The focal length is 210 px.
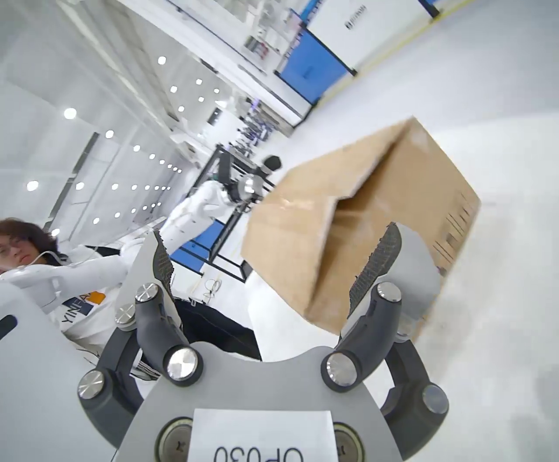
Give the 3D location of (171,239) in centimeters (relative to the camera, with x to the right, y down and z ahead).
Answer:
(-29.5, 3.7, 66.5)

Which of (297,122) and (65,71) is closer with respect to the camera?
(65,71)

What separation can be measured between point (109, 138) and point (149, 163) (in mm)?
1386

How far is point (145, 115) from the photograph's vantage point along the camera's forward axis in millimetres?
5229

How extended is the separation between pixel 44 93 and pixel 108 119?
141.6 centimetres

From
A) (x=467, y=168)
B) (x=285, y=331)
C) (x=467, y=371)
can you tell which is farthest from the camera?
(x=285, y=331)

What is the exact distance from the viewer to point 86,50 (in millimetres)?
3227

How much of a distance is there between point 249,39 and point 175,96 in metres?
2.547

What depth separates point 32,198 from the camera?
12.224 ft

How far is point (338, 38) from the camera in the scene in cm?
287.9

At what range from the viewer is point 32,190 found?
3654mm

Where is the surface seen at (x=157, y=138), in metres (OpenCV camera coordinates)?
(-3.030, -2.518, 5.876)

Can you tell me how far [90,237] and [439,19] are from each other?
25.665 ft

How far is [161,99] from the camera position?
17.542 ft

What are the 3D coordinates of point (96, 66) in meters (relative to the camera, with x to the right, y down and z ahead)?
(-3.004, -2.924, 3.555)

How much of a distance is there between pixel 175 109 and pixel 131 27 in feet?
6.646

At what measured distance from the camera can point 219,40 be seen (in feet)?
11.763

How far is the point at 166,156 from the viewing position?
6324mm

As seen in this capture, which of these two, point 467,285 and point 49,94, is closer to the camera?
point 467,285

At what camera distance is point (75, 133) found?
3905 mm

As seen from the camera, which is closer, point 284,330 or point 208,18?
point 284,330

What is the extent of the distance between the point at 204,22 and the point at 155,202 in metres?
4.822

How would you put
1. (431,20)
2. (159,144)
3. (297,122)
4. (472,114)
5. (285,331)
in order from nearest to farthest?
(285,331) < (472,114) < (431,20) < (297,122) < (159,144)
